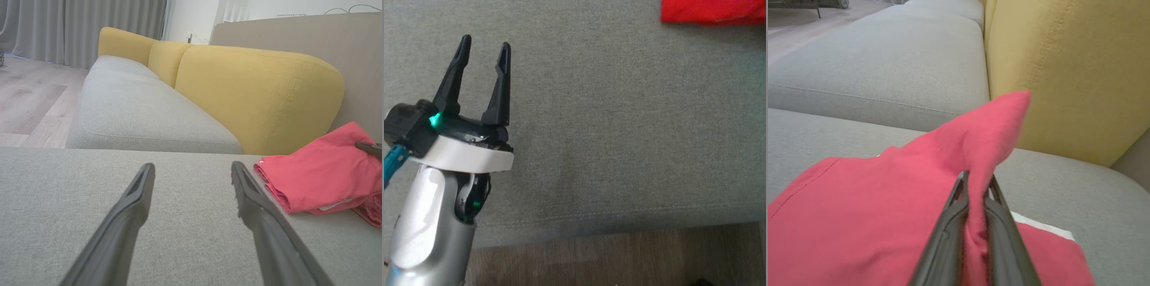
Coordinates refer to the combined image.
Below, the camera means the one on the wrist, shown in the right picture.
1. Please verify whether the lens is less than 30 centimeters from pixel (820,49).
no
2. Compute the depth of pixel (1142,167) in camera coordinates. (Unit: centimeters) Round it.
37 centimeters
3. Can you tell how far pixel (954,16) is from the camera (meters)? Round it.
1.11 meters
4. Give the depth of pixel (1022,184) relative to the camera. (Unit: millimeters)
268 millimeters
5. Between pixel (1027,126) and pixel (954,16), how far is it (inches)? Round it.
39 inches
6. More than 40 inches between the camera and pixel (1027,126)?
no
